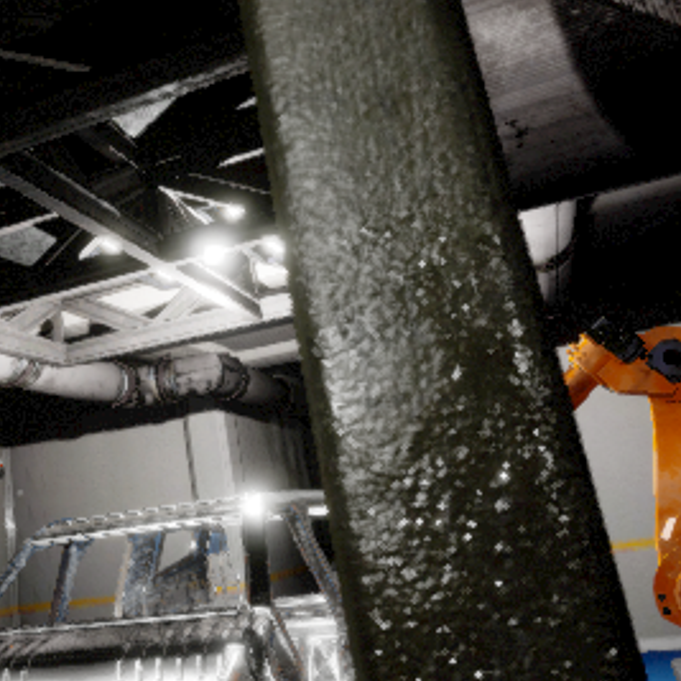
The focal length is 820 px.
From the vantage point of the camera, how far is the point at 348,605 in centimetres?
66

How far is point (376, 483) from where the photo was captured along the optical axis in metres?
0.66

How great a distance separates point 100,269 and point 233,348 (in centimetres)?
532

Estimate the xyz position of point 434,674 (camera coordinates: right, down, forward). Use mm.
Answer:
(59, 234, 627)

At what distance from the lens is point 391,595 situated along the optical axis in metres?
0.64

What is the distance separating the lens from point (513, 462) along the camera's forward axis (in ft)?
2.09

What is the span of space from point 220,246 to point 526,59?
12.3ft

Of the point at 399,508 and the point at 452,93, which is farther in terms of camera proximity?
the point at 452,93

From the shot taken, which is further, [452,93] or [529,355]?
[452,93]

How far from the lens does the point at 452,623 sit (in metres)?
0.63

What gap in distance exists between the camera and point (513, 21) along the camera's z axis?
160cm

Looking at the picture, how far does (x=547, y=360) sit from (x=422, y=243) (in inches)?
5.1

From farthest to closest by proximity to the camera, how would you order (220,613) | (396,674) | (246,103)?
(246,103), (220,613), (396,674)

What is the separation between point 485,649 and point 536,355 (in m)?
0.21

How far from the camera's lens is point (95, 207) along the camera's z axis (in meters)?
4.45

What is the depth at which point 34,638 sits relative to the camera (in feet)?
12.1

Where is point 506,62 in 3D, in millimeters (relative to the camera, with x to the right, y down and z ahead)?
(301, -532, 1603)

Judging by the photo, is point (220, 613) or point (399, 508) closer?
point (399, 508)

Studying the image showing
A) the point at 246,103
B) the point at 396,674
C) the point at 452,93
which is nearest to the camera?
the point at 396,674

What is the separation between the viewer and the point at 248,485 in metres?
11.4

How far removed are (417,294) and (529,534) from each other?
0.19m

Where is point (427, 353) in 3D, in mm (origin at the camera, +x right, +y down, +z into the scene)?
(61, 7, 664)

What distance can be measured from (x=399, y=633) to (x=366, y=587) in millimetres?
38
